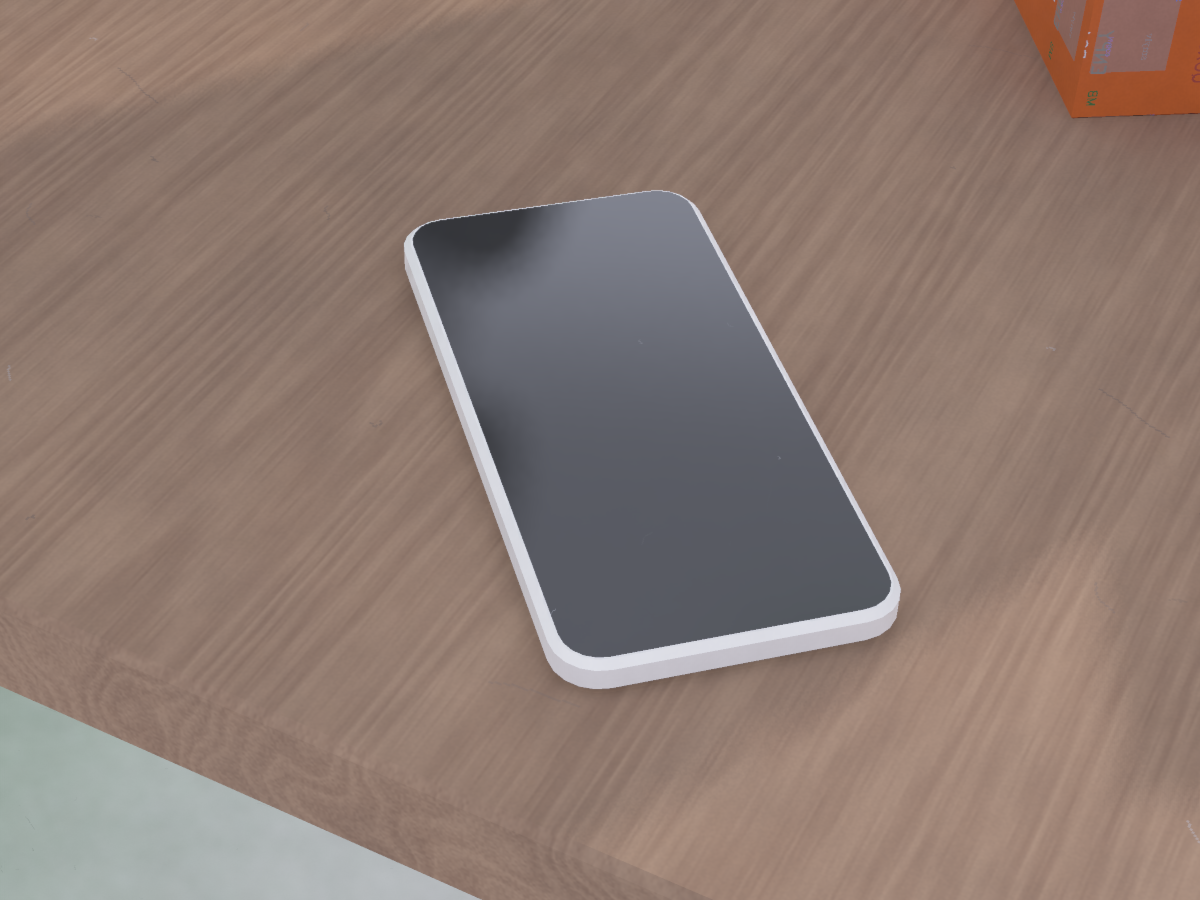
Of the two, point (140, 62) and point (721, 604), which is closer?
point (721, 604)

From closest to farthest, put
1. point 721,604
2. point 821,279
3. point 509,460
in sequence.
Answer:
point 721,604 < point 509,460 < point 821,279

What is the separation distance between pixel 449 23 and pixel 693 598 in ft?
0.760

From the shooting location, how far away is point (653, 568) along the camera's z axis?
44.2 centimetres

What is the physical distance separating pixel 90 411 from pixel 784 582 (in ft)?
0.510

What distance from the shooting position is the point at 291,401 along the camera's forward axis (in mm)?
489

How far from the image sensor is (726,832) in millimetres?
404

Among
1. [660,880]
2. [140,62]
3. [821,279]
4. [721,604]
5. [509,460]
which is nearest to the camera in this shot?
[660,880]

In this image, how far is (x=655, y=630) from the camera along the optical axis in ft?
1.409

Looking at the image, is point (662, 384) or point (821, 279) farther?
point (821, 279)

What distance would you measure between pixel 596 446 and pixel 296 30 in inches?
7.57

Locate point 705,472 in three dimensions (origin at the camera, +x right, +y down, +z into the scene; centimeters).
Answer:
(2.2, 0.5, 46.4)

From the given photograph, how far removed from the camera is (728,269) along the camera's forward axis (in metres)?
0.517

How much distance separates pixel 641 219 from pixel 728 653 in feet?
0.449

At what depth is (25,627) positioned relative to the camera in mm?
441

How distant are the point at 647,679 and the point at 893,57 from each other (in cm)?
23.9

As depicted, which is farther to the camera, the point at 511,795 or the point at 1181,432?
the point at 1181,432

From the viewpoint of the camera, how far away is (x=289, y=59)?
0.592m

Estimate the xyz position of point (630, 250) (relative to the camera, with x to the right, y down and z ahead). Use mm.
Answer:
(7, -46, 520)

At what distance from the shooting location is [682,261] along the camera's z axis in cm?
51.8

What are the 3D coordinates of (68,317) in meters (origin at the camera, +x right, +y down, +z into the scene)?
(-0.120, -0.030, 0.508)

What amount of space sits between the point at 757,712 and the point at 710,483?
56 mm

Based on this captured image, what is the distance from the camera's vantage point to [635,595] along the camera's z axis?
0.436 m
